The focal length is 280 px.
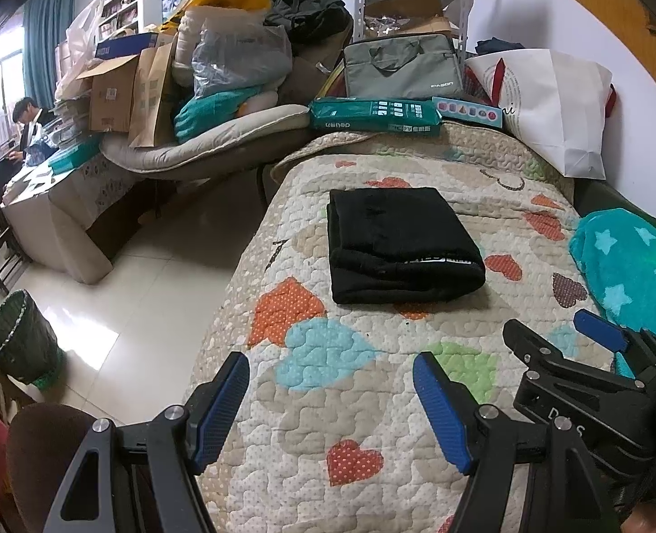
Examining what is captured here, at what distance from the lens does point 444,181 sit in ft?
1.72

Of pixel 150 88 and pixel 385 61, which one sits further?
pixel 385 61

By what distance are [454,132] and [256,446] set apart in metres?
0.77

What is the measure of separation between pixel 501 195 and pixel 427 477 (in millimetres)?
537

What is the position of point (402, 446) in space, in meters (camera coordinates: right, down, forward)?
(0.062, 0.150, 0.192)

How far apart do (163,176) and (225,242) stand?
14.50 inches

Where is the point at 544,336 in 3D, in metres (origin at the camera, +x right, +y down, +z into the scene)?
(0.275, 0.084, 0.265)

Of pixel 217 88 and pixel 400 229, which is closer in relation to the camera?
pixel 400 229

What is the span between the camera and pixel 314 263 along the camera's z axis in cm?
36.0

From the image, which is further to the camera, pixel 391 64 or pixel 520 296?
pixel 391 64

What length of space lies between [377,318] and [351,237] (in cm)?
9.6

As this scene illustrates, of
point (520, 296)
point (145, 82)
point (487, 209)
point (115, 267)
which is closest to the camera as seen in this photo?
point (520, 296)

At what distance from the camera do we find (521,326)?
142 millimetres

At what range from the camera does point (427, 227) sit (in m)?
0.32

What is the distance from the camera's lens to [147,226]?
109.6cm

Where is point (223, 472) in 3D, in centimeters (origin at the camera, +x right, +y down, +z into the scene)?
(-9.2, 17.7, 17.9)

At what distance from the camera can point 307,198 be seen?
0.49m

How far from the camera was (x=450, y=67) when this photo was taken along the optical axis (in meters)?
0.64

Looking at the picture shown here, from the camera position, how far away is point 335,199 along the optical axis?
0.37 m

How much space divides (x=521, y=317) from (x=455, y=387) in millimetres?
290

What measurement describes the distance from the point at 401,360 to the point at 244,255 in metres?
0.30

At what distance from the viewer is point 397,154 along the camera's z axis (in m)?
0.64

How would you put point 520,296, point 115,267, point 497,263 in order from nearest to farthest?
point 520,296 < point 497,263 < point 115,267
